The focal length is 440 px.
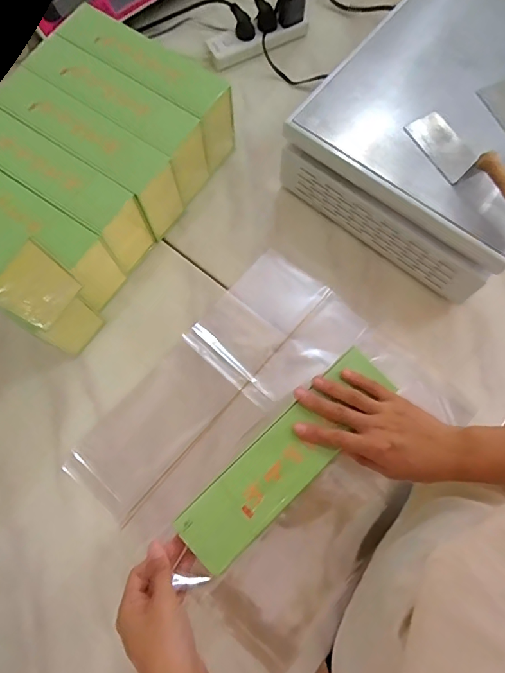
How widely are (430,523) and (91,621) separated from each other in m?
0.400

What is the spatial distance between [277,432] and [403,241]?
30.8 cm

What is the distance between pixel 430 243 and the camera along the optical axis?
540mm

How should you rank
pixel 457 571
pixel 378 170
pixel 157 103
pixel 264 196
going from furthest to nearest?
pixel 264 196, pixel 157 103, pixel 378 170, pixel 457 571

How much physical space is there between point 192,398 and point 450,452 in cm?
32.1

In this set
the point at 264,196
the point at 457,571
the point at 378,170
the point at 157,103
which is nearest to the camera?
the point at 457,571

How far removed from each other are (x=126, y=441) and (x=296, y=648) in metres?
0.318

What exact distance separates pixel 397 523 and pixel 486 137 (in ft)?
1.555

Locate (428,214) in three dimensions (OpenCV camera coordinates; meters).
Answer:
(0.203, -0.141, 0.507)

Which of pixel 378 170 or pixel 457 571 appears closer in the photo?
pixel 457 571

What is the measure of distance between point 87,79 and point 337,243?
1.334 feet

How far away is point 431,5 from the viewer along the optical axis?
0.577 m

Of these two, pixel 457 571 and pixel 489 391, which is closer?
pixel 457 571

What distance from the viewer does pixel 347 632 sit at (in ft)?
1.518

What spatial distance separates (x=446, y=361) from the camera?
0.603m

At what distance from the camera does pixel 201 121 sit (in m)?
0.577

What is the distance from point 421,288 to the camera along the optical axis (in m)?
0.622

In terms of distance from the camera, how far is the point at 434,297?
61.9cm

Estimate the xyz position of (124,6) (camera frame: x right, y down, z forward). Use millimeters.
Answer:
(-211, -547, 726)

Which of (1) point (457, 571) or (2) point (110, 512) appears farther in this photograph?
(2) point (110, 512)

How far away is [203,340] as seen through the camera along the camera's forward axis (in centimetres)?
60.7

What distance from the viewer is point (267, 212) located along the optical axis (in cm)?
66.8

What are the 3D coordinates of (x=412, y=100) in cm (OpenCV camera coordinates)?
(20.2, -29.9, 55.4)
